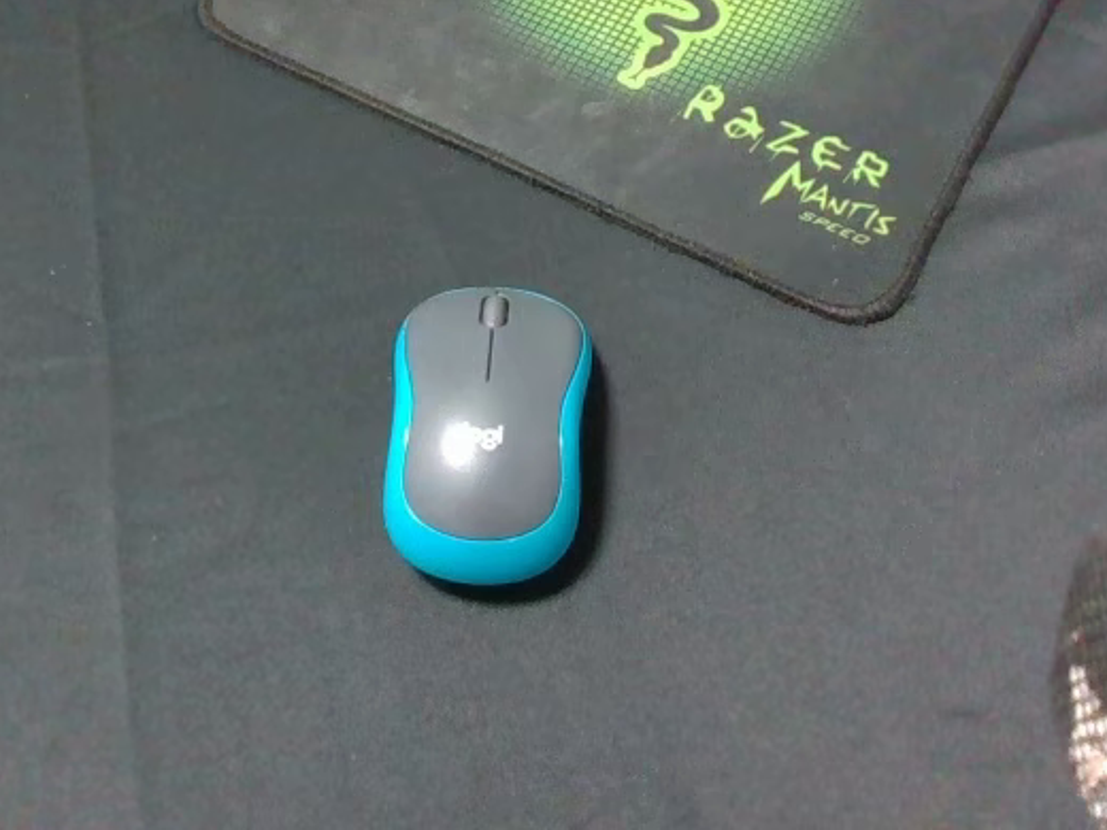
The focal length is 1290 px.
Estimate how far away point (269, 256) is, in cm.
41.4
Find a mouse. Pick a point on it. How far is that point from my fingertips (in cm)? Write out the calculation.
Where the fingertips would meet: pixel (500, 640), depth ≈ 12.4 cm
Mouse: pixel (490, 360), depth ≈ 35.3 cm
Ahead = object depth − fingertip depth = 35.3 − 12.4 = 22.9 cm
Right of the fingertips ≈ 0.4 cm
Down from the fingertips ≈ -2.1 cm
Distance = √(ahead² + right² + down²) = √(22.9² + 0.4² + (-2.1)²) = 23.0 cm
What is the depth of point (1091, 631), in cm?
10.4
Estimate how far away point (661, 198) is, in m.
0.428
